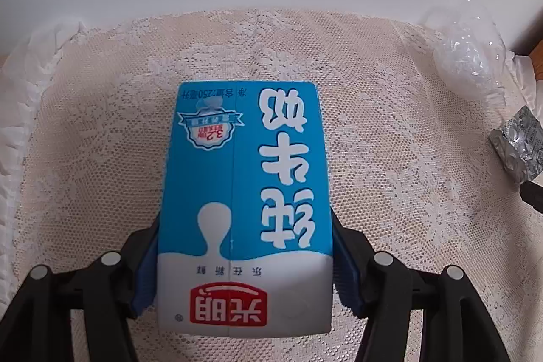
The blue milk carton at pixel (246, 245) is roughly 6 centimeters across.
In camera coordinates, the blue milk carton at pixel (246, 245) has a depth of 8 centimeters.
